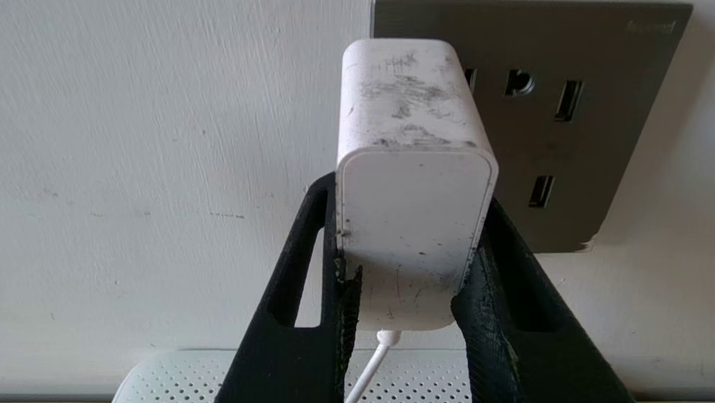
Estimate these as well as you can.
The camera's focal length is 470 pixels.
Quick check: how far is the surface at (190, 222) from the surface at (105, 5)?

Approximately 77 mm.

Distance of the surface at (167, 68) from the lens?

Maybe 142 mm.

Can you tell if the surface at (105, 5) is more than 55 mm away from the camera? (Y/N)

Y

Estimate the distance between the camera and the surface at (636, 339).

Roughly 212 mm.

